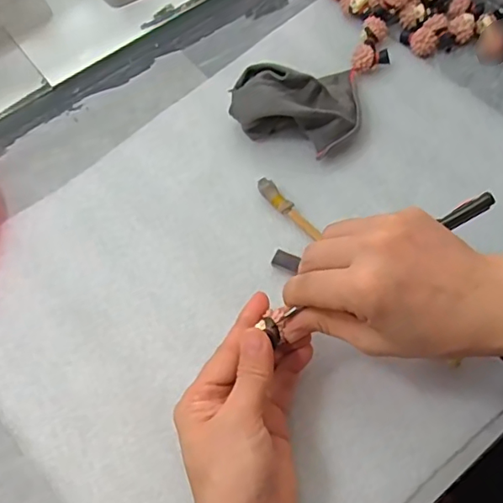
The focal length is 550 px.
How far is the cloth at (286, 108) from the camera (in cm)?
41.8
